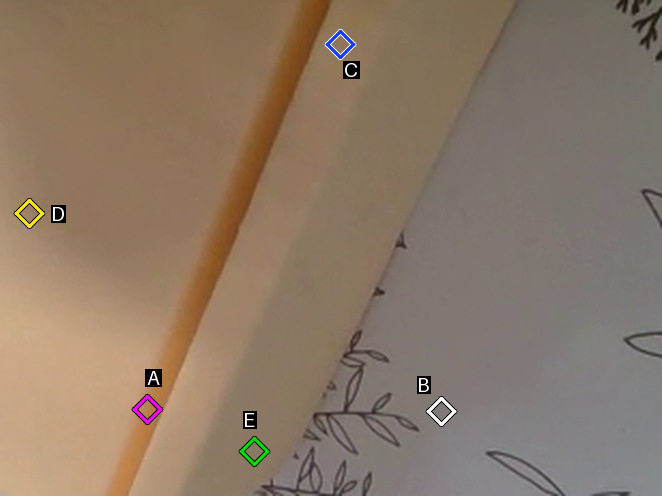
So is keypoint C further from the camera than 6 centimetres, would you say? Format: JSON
{"result": true}
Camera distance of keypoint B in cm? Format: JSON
{"result_cm": 11.7}
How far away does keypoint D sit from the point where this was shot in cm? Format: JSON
{"result_cm": 9.3}
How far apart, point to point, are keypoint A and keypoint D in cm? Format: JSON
{"result_cm": 2.6}
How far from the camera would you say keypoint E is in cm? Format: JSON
{"result_cm": 11.0}
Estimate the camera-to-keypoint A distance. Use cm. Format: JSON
{"result_cm": 9.0}
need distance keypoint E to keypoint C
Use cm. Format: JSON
{"result_cm": 5.8}
